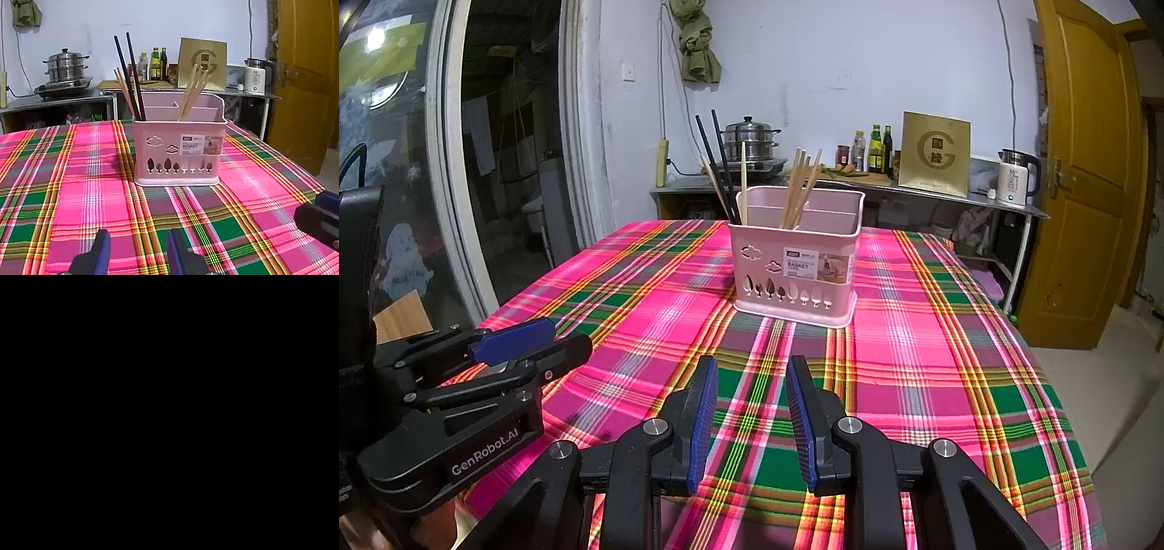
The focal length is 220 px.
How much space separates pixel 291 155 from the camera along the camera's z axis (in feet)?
5.581

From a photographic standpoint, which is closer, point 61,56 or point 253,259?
point 253,259

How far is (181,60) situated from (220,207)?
43.71 inches

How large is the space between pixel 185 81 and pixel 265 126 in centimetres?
72.2

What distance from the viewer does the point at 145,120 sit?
330mm

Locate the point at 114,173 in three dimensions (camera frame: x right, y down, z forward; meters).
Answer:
(-0.098, 0.064, 0.392)

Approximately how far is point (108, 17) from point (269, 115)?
1.374 metres

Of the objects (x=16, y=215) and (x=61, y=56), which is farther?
(x=61, y=56)

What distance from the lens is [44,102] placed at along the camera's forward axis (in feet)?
3.725

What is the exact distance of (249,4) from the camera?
1.587m

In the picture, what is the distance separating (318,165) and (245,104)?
3.331 feet

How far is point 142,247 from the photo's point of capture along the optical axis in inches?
9.26

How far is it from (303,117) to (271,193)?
5.202ft

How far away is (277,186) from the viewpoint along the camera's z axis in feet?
1.234

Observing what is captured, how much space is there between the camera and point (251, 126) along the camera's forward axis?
5.607 ft

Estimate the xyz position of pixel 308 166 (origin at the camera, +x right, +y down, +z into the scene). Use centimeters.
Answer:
(132.9, 20.6, 182.5)

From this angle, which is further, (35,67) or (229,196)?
(35,67)

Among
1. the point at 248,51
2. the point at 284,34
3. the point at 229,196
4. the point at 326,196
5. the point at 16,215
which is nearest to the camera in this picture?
the point at 326,196

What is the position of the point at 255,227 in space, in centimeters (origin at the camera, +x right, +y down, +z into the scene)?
(12.2, 11.7, 27.5)

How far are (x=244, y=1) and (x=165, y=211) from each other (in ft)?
6.278

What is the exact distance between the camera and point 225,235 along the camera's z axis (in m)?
0.259

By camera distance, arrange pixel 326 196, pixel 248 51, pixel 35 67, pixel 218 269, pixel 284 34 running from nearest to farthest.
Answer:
pixel 326 196 < pixel 218 269 < pixel 284 34 < pixel 35 67 < pixel 248 51

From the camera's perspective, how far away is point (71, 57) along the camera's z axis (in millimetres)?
1245
